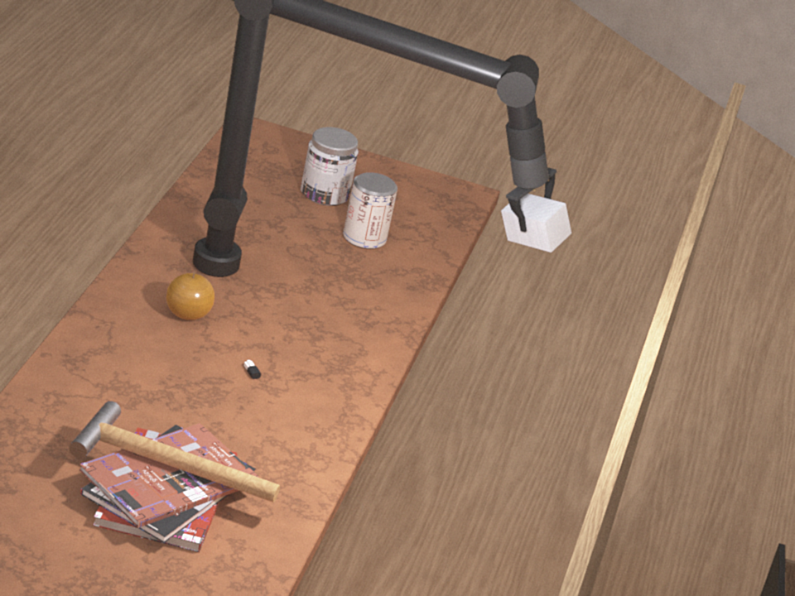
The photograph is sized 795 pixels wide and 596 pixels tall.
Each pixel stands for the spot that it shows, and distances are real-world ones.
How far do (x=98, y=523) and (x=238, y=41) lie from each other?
79.6cm

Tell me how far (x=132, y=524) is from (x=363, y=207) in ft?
2.880

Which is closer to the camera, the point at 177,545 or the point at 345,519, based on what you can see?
the point at 177,545

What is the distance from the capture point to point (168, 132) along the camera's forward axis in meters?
5.162

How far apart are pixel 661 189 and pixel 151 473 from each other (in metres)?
2.757

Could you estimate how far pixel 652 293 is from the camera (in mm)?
4936

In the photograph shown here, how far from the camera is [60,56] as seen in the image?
5.391 metres

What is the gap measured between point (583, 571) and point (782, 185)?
129.40 inches

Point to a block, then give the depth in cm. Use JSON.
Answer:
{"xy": [538, 223], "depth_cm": 323.6}

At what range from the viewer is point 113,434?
2.888 m

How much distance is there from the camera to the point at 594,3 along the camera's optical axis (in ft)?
20.367

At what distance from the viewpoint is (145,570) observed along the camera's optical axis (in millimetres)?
2753

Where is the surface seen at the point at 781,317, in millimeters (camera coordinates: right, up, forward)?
(898, -46, 4951)

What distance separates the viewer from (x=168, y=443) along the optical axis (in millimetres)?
2931

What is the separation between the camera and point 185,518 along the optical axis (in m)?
2.816

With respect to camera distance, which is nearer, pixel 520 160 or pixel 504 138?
pixel 520 160

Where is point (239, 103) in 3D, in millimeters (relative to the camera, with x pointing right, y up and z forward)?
(-241, 296, 3229)

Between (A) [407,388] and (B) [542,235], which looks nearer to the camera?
(B) [542,235]

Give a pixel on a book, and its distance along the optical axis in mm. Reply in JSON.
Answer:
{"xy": [160, 482], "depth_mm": 2855}
